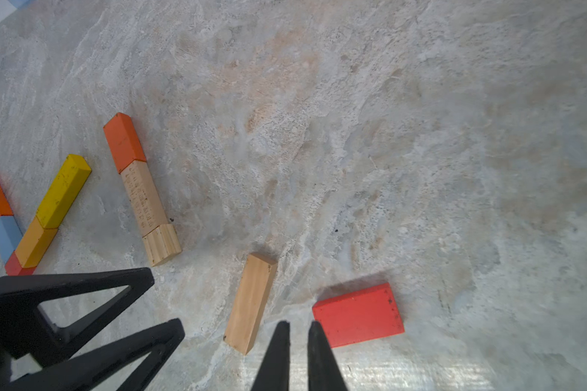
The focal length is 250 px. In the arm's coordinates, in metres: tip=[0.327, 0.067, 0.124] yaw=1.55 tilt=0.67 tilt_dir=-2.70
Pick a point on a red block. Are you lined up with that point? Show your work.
Red block: at (358, 316)
Going straight down, the gripper lands at: (349, 277)
Gap right in the picture ≈ 0.008 m
Gap up in the picture ≈ -0.022 m
Picture right, in the arm's axes = (cos(yaw), sin(yaw)) = (cos(1.55), sin(1.55)) = (0.021, 1.000)
Picture up, in the arm's axes = (-sin(yaw), cos(yaw)) = (-1.000, 0.021)
Move = gap right × picture right + gap up × picture up = 0.008 × (0.021, 1.000) + (-0.022) × (-1.000, 0.021) = (0.022, 0.008) m
Target = tip + move = (0.327, 0.067) + (0.022, 0.008) = (0.349, 0.075) m
Length of the move = √(0.022² + 0.008²) = 0.023 m
Lined up (within 0.02 m)? 0.023 ≥ 0.02, so no
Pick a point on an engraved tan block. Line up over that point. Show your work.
Engraved tan block: at (151, 217)
Going straight down, the gripper lands at: (349, 277)
Gap right in the picture ≈ -0.196 m
Gap up in the picture ≈ 0.045 m
Picture right, in the arm's axes = (cos(yaw), sin(yaw)) = (cos(1.55), sin(1.55)) = (0.021, 1.000)
Picture up, in the arm's axes = (-sin(yaw), cos(yaw)) = (-1.000, 0.021)
Move = gap right × picture right + gap up × picture up = -0.196 × (0.021, 1.000) + 0.045 × (-1.000, 0.021) = (-0.049, -0.195) m
Target = tip + move = (0.327, 0.067) + (-0.049, -0.195) = (0.278, -0.128) m
Length of the move = √((-0.049)² + (-0.195)²) = 0.201 m
Already lined up (within 0.02 m)? 0.201 ≥ 0.02, so no
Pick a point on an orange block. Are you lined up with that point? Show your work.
Orange block: at (121, 135)
Going straight down, the gripper lands at: (349, 277)
Gap right in the picture ≈ -0.245 m
Gap up in the picture ≈ 0.130 m
Picture right, in the arm's axes = (cos(yaw), sin(yaw)) = (cos(1.55), sin(1.55)) = (0.021, 1.000)
Picture up, in the arm's axes = (-sin(yaw), cos(yaw)) = (-1.000, 0.021)
Move = gap right × picture right + gap up × picture up = -0.245 × (0.021, 1.000) + 0.130 × (-1.000, 0.021) = (-0.135, -0.242) m
Target = tip + move = (0.327, 0.067) + (-0.135, -0.242) = (0.192, -0.175) m
Length of the move = √((-0.135)² + (-0.242)²) = 0.277 m
Lined up (within 0.02 m)? 0.277 ≥ 0.02, so no
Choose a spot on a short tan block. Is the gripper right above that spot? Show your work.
Short tan block: at (261, 268)
Going straight down, the gripper lands at: (349, 277)
Gap right in the picture ≈ -0.072 m
Gap up in the picture ≈ 0.006 m
Picture right, in the arm's axes = (cos(yaw), sin(yaw)) = (cos(1.55), sin(1.55)) = (0.021, 1.000)
Picture up, in the arm's axes = (-sin(yaw), cos(yaw)) = (-1.000, 0.021)
Move = gap right × picture right + gap up × picture up = -0.072 × (0.021, 1.000) + 0.006 × (-1.000, 0.021) = (-0.008, -0.072) m
Target = tip + move = (0.327, 0.067) + (-0.008, -0.072) = (0.319, -0.005) m
Length of the move = √((-0.008)² + (-0.072)²) = 0.072 m
Lined up (within 0.02 m)? 0.072 ≥ 0.02, so no
